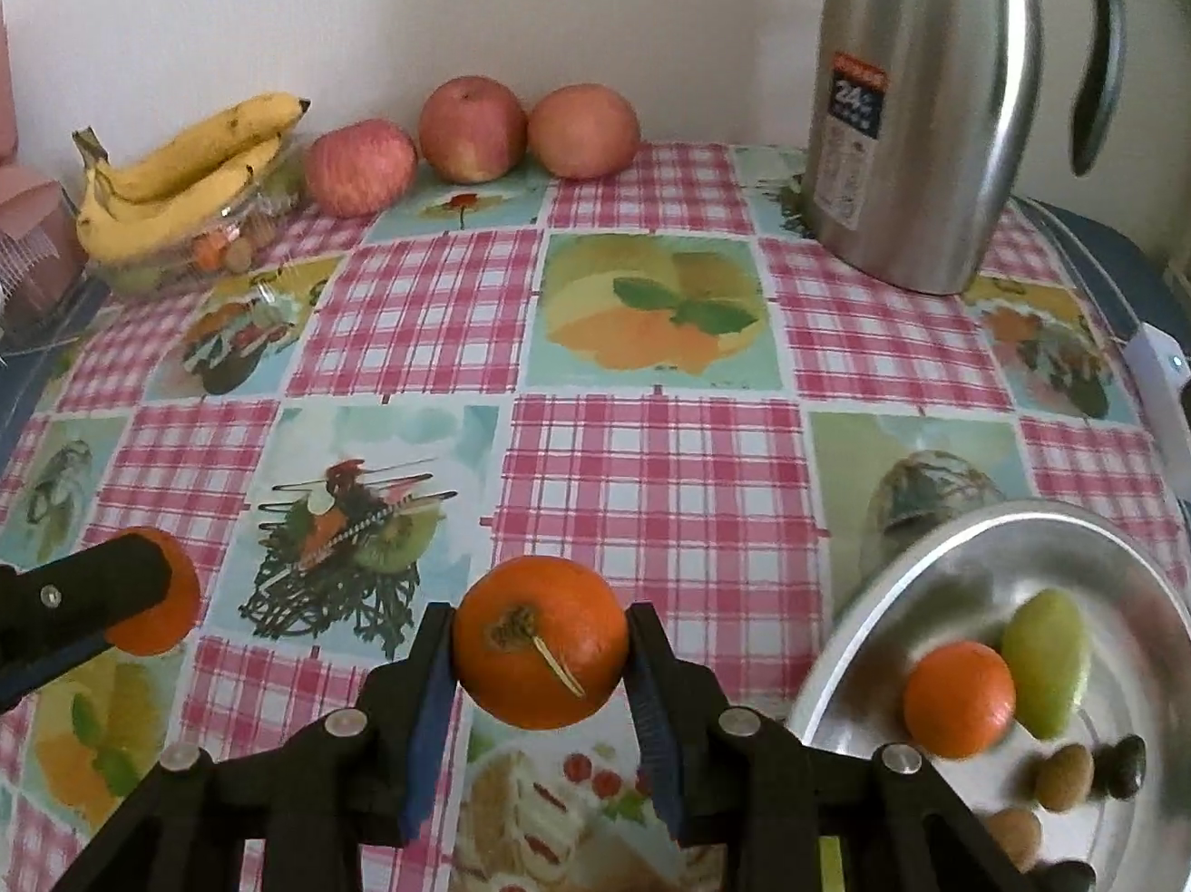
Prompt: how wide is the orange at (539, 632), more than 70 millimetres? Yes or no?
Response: No

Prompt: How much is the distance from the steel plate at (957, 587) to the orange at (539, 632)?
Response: 160 millimetres

